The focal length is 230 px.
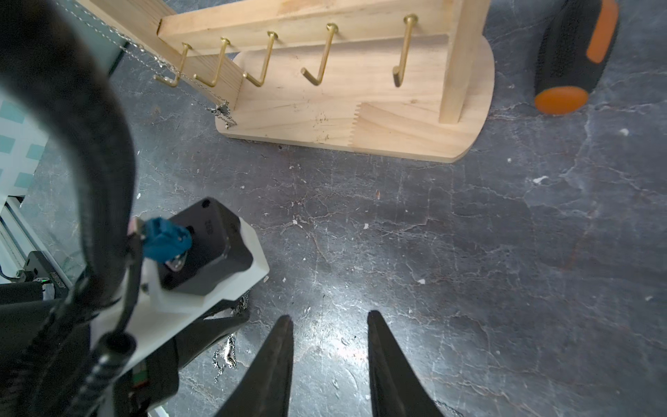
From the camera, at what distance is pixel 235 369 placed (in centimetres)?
20.8

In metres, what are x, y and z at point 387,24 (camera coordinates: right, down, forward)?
(0.029, -0.082, 0.116)

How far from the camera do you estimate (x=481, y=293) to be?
0.488 feet

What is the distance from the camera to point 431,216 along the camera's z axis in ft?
0.549

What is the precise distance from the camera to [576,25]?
0.419 feet

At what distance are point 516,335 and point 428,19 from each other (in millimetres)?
169

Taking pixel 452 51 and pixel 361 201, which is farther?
pixel 361 201

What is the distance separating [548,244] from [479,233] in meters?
0.036

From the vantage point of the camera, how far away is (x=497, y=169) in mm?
157

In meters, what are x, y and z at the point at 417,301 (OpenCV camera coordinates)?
(0.062, 0.064, 0.162)

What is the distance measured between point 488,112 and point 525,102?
21 mm

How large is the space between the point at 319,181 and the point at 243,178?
8.7 cm

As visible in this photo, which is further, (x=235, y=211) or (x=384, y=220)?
(x=235, y=211)

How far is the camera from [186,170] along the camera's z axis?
0.909 ft

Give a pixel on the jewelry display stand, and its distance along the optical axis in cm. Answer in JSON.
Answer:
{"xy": [360, 119], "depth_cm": 18.9}

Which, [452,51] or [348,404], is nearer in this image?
[452,51]

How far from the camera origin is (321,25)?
12.6 centimetres

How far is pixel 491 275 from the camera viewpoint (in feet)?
0.487
